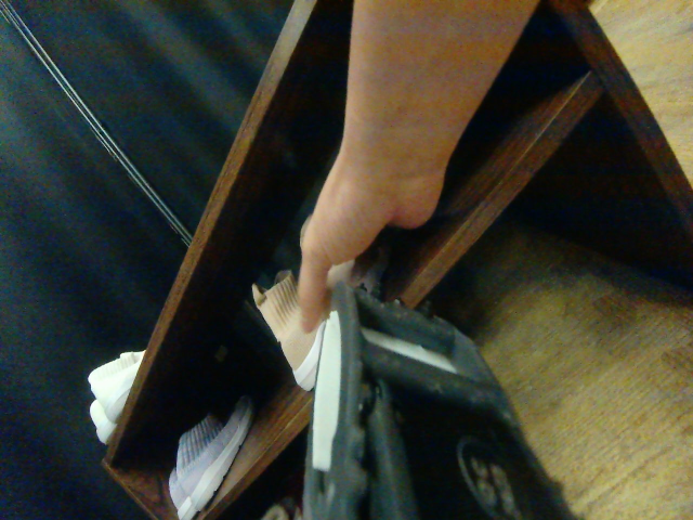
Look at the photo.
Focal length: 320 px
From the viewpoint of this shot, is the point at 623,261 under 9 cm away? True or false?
false
